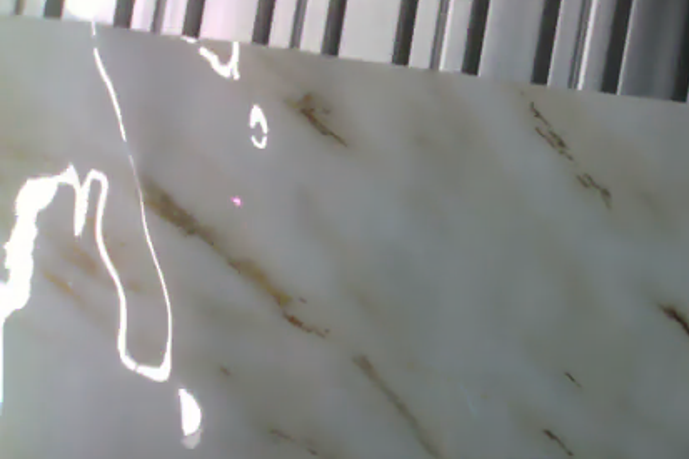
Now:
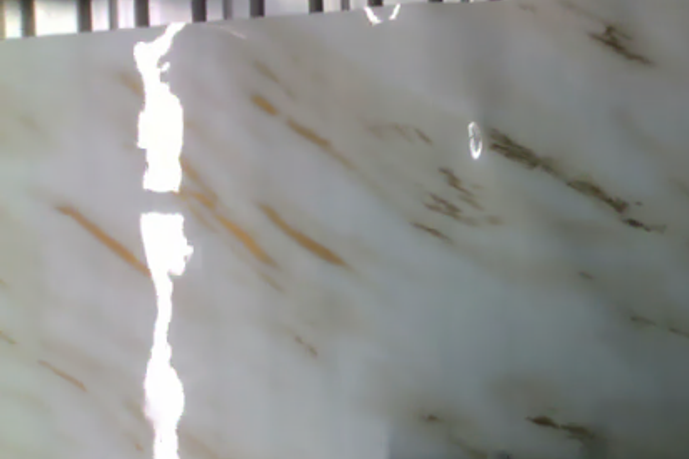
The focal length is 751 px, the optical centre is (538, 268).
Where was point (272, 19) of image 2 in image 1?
out of view
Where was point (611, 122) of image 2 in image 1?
[289, 202]
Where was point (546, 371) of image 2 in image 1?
out of view
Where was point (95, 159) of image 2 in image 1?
out of view
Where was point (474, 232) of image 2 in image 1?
[108, 295]
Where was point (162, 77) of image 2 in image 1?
out of view
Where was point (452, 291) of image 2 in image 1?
[70, 358]
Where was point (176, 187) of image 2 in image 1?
out of view
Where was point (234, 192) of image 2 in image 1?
out of view
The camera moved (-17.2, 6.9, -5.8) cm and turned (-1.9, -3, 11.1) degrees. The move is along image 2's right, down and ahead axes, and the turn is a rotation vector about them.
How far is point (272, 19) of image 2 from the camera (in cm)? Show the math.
Match in image 1: out of view, so can't triangulate
Depth by eye: about 50.3 cm
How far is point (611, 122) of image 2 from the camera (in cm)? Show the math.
Match in image 1: (289, 202)
Lens distortion: small
With the camera's turn undone = (289, 202) rotated by (1.9, 3, -11.1) degrees = (321, 223)
Disparity in x = 321 - 611 = -290 px
Pixels from centre = 321 - 538 = -217 px
Depth = (focal length * move right - pixels from centre * move ahead) / disparity = (751 * (-17.2) - (-217) * (-5.8)) / (-290) = (-12917.2 - 1258.6) / (-290) = -14175.8 / (-290) = 48.9 cm
